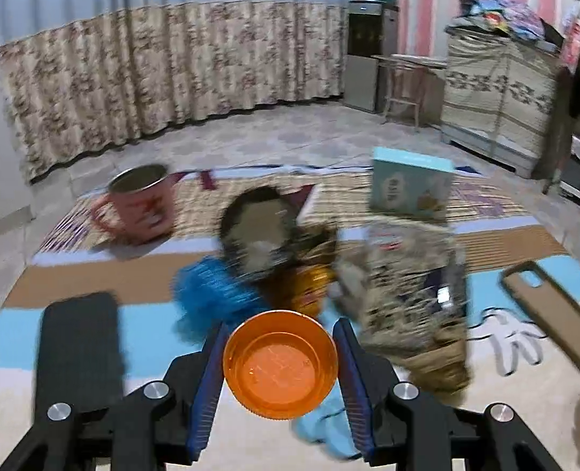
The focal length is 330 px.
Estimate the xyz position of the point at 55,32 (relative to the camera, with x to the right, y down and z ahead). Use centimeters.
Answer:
(-140.6, -125.9, 134.5)

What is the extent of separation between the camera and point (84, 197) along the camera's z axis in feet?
1.481

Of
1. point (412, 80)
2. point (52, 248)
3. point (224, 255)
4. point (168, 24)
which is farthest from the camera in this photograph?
point (412, 80)

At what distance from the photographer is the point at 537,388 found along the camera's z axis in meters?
0.193

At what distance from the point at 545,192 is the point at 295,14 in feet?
7.633

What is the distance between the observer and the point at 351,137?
2.117 m

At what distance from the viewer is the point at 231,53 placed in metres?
2.240

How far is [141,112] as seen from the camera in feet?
6.622

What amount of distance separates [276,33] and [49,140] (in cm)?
190.4

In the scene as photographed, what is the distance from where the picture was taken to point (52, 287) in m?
0.286

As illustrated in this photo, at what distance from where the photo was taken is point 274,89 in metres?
2.639

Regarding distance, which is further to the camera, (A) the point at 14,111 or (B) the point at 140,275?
(A) the point at 14,111

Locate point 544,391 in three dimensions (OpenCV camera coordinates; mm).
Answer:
(213, 126, 190)

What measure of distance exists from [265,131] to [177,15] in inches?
42.33

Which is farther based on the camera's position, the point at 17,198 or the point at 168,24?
the point at 168,24

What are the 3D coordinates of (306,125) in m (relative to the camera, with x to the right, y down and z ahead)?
(0.120, -0.804, 2.330)

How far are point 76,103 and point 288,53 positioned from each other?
5.672 ft

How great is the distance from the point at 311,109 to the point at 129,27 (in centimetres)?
164.6

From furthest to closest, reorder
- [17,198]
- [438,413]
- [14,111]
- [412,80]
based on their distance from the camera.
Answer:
[412,80] > [14,111] > [17,198] > [438,413]

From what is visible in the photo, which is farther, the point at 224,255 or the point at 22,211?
the point at 22,211

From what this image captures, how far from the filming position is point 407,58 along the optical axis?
7.105ft

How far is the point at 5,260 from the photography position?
41.05 inches

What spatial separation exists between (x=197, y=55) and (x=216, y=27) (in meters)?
0.269
